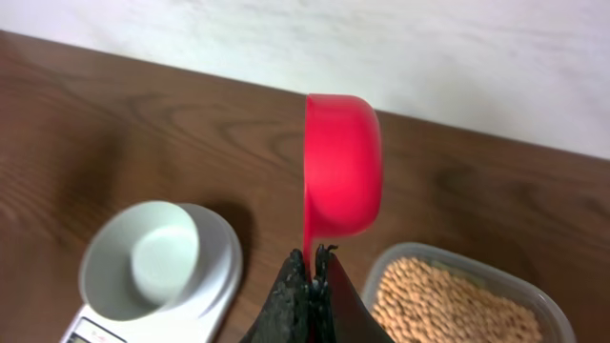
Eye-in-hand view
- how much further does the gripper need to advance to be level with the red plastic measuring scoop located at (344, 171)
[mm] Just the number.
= 15
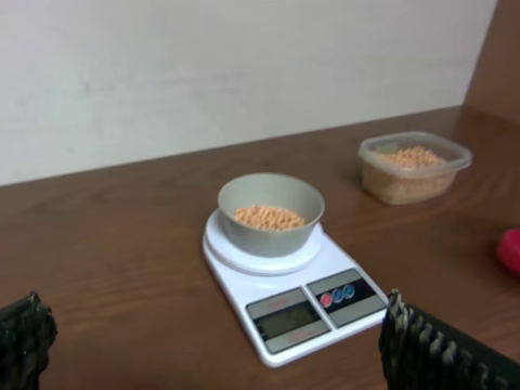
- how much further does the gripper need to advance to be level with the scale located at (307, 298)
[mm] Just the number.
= 208
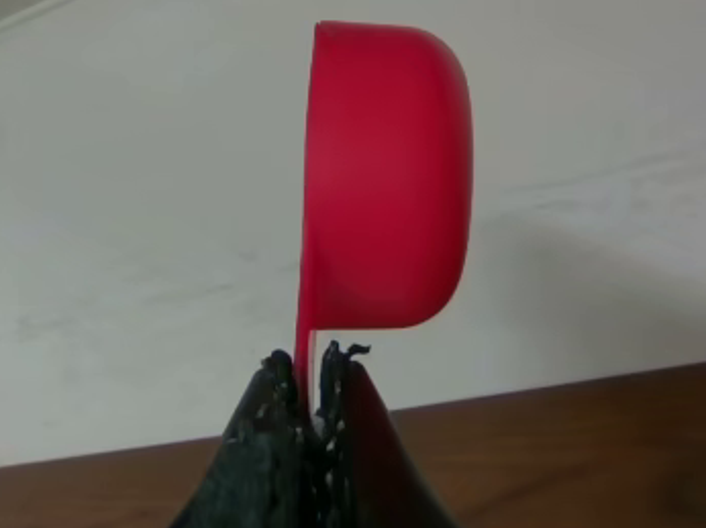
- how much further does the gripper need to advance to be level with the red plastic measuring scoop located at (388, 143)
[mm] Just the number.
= 16
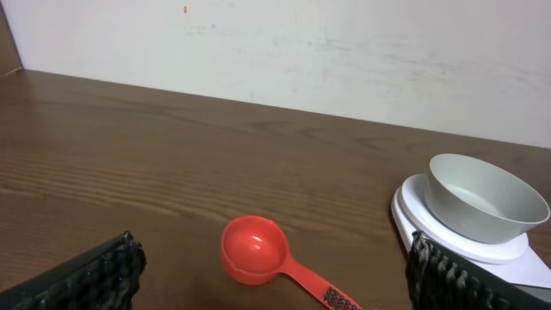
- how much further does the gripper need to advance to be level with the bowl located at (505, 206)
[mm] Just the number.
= 199
